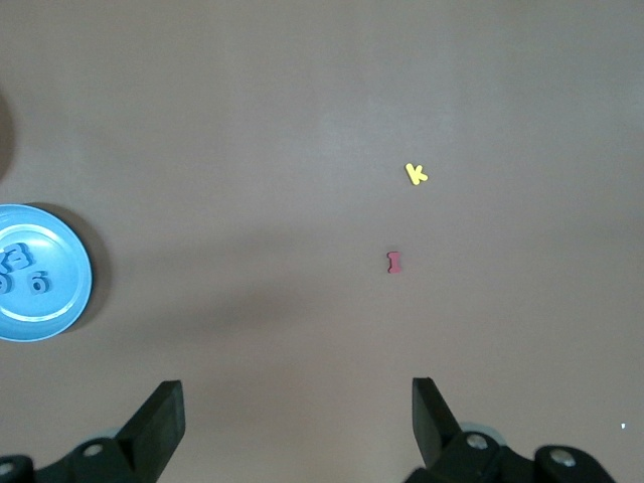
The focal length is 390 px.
How much more distant from the viewpoint is the spot at (619, 389) than the spot at (422, 67)? A rough figure will do.
=> The spot at (619, 389) is more remote from the camera than the spot at (422, 67) by 88 millimetres.
What's the distance to the spot at (128, 413) from the camera position? A rough figure will do.
=> From the viewpoint of this photo, the spot at (128, 413) is 605 millimetres away.
Kindly provide the distance between the spot at (112, 306) and the spot at (619, 389). A rough figure will do.
=> The distance of the spot at (112, 306) from the spot at (619, 389) is about 823 millimetres.
How far is the spot at (231, 323) from me, looking through this camera? A rough figure will do.
=> The distance between the lens and the spot at (231, 323) is 592 millimetres.
The spot at (510, 141) — depth? A rough figure will do.
=> The camera sees the spot at (510, 141) at a depth of 573 millimetres.
What depth does the camera see the spot at (507, 202) at? A rough figure will do.
=> The camera sees the spot at (507, 202) at a depth of 586 millimetres.
At what distance from the camera does the spot at (112, 306) appear? A rough figure will do.
=> The spot at (112, 306) is at a depth of 580 millimetres.
